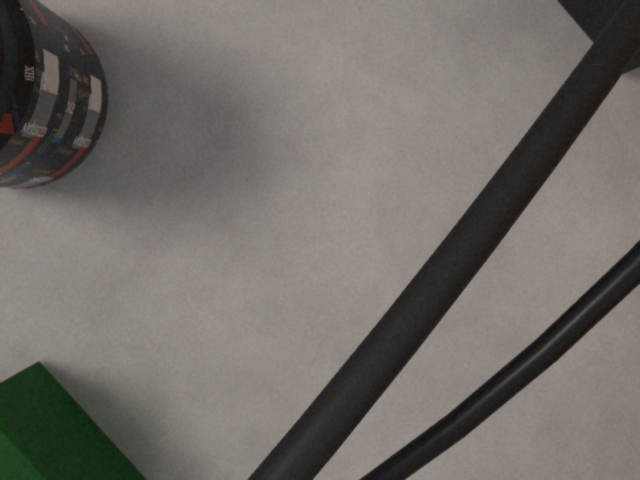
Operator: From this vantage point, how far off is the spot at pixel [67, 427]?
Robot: Around 336 mm.
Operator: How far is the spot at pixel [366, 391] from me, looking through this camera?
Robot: Around 158 mm.
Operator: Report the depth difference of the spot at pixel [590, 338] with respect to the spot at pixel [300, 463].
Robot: Around 207 mm.
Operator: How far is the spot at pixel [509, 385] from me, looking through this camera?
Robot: Around 156 mm.
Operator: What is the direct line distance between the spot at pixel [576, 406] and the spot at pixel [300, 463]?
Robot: Around 246 mm.
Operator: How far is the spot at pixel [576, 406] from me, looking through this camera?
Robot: Around 363 mm.
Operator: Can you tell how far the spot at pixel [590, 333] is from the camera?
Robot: Around 361 mm.
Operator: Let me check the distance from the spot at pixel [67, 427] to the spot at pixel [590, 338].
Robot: Around 245 mm.
